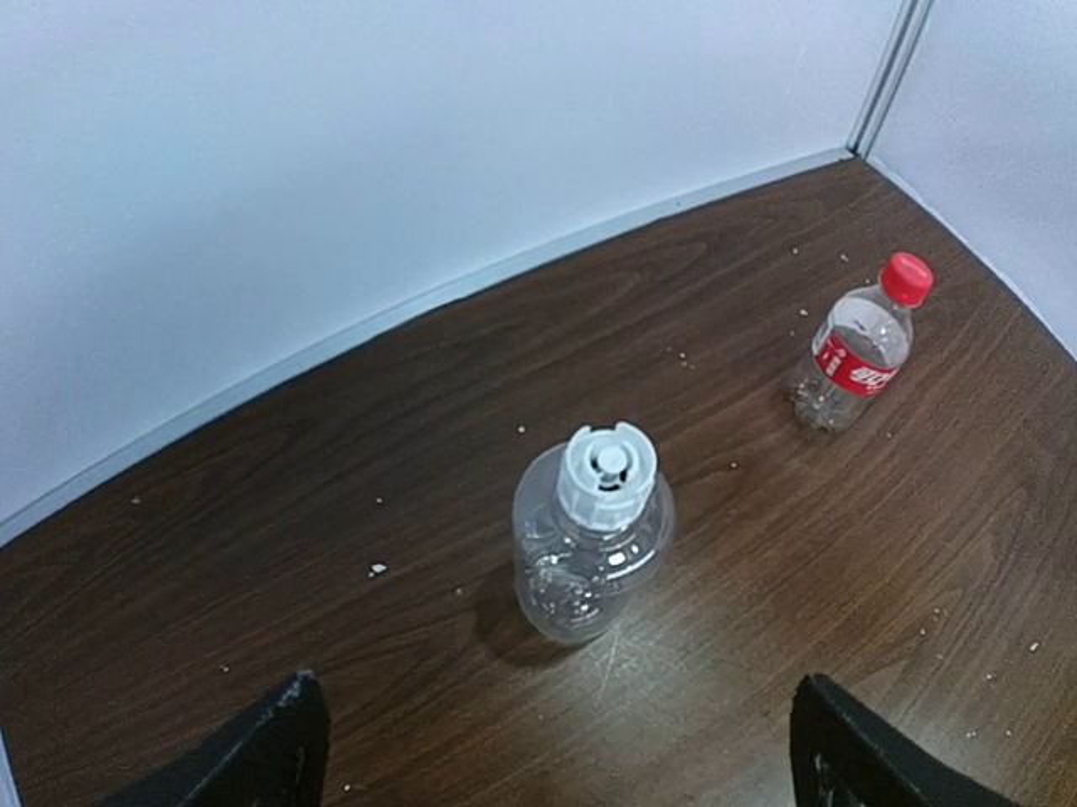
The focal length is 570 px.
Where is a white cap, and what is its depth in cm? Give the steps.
Location: (608, 474)
Edges: (595, 530), (618, 425)
Apparent size = √((618 − 595)² + (530 − 425)²) = 107 px
Actual size ≈ 3.8 cm
Depth = focal length × actual size ÷ apparent size = 570 × 3.8 ÷ 107 = 20.2 cm
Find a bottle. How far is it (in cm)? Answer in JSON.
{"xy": [593, 505], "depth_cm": 18.7}
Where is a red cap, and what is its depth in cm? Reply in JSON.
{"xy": [906, 276], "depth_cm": 28.2}
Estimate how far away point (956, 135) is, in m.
0.542
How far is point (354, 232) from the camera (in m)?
0.384
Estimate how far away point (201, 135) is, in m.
0.261
